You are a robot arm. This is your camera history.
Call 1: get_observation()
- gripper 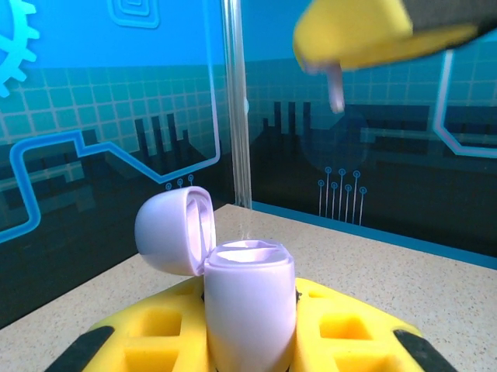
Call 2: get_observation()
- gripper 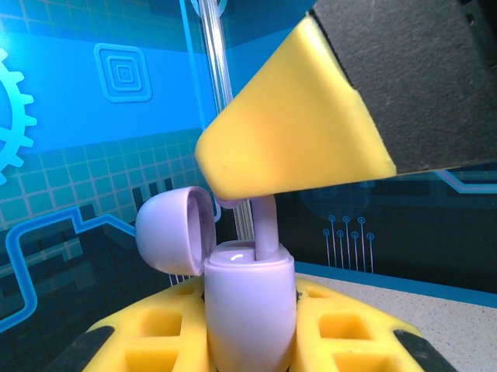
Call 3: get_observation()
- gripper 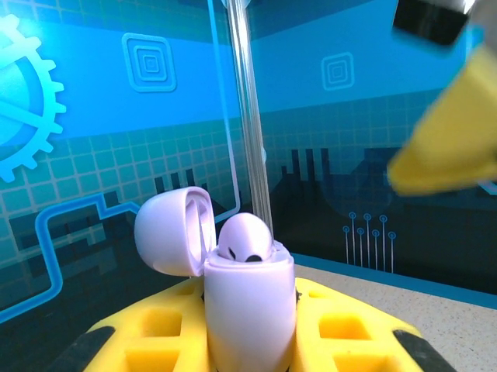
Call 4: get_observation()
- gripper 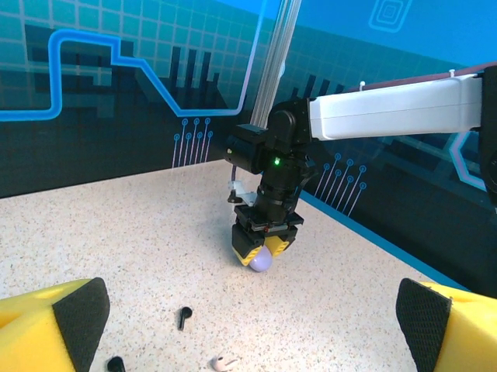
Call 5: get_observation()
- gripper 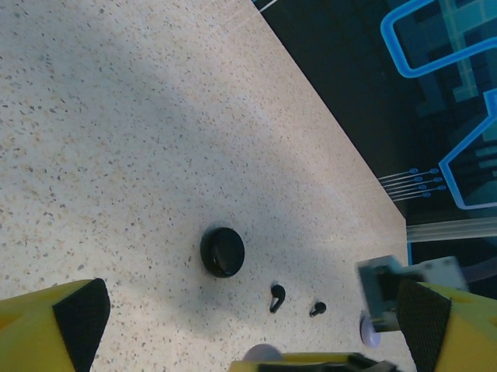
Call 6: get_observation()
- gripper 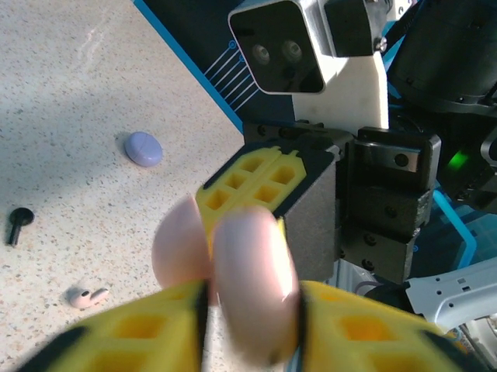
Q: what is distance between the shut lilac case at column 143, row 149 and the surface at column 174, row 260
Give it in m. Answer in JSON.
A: {"result_m": 0.314}
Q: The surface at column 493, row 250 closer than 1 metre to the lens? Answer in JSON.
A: {"result": true}
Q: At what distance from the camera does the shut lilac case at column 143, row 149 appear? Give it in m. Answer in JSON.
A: {"result_m": 0.379}
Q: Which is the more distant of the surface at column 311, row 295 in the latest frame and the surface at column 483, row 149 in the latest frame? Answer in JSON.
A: {"result": "surface at column 483, row 149 in the latest frame"}
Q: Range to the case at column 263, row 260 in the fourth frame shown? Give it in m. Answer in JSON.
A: {"result_m": 0.511}
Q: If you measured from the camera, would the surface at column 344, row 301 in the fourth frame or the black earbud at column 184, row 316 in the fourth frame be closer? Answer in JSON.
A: {"result": "black earbud at column 184, row 316 in the fourth frame"}
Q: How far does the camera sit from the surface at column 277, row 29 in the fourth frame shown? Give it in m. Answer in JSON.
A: {"result_m": 0.812}
